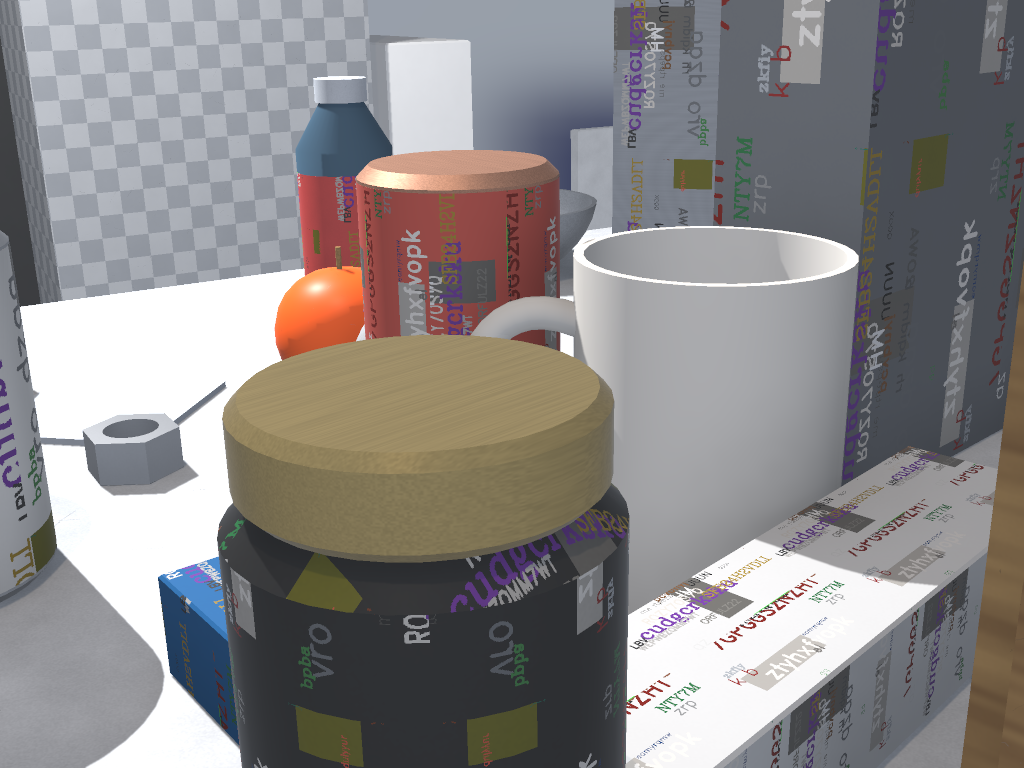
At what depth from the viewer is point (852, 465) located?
1.306 feet

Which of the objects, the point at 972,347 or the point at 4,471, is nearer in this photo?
the point at 4,471

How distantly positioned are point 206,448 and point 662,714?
0.291 m

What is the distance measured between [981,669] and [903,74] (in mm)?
218

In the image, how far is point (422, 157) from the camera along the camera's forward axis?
389 mm

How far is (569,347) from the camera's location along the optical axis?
600 millimetres

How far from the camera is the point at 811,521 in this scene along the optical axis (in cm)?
31.3

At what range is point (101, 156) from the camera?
6.045 feet

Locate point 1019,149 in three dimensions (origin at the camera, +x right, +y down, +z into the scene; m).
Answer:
(0.188, -0.087, 0.431)

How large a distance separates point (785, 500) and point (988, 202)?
0.170 meters

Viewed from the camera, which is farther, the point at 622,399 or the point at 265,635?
the point at 622,399

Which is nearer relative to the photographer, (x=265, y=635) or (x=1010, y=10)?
(x=265, y=635)

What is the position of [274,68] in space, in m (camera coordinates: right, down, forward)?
(-0.395, -0.525, 1.942)

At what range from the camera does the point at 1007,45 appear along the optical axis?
0.407m

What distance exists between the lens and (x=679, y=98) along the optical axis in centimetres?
68.8

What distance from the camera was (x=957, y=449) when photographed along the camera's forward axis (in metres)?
0.453

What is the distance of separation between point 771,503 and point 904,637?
0.063 metres

